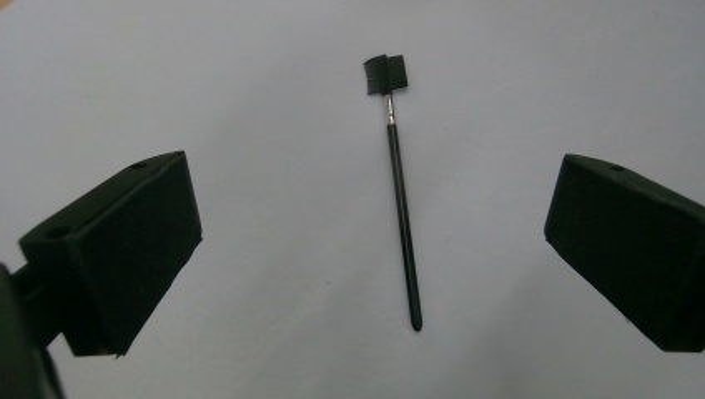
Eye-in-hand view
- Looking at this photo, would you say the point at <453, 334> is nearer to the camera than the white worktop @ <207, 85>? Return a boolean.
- true
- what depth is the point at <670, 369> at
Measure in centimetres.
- 16.9 centimetres
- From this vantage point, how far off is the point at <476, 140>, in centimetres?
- 20.9 centimetres
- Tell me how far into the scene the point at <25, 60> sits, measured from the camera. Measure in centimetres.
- 25.7 centimetres
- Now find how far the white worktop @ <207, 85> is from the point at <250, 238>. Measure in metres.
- 0.110 metres
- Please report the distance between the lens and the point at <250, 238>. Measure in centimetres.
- 20.3 centimetres
